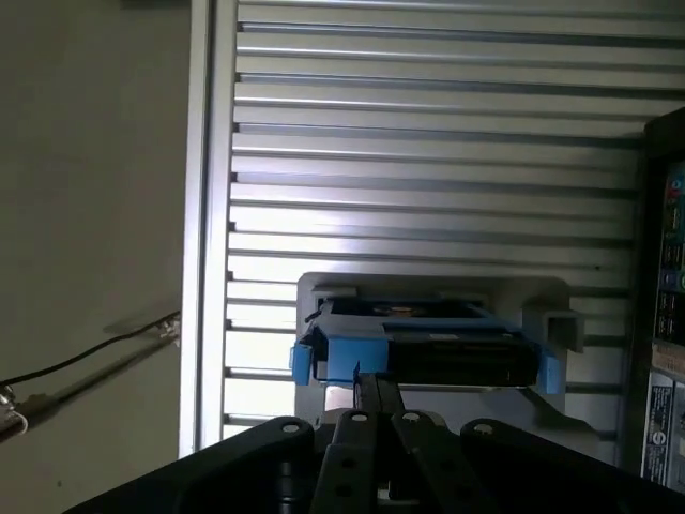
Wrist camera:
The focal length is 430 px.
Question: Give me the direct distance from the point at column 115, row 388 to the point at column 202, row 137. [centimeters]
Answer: about 109.5 cm

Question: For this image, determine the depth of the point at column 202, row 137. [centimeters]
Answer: about 33.7 cm

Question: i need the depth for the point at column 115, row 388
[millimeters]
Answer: about 1183 mm

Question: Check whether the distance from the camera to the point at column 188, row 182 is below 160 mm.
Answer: no

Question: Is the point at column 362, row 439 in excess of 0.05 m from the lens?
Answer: yes

